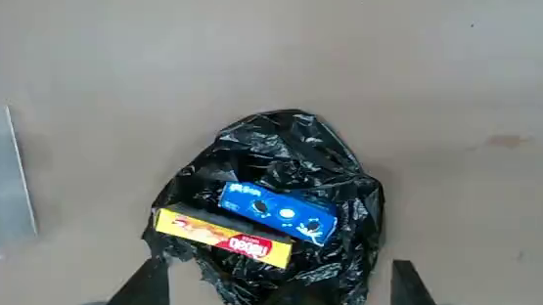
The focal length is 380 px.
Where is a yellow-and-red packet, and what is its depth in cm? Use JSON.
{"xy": [268, 250], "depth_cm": 55.6}
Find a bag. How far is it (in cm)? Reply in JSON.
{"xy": [286, 152], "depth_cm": 53.0}
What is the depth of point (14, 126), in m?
0.621
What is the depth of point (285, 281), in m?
0.645
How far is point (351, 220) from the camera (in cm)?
62.0
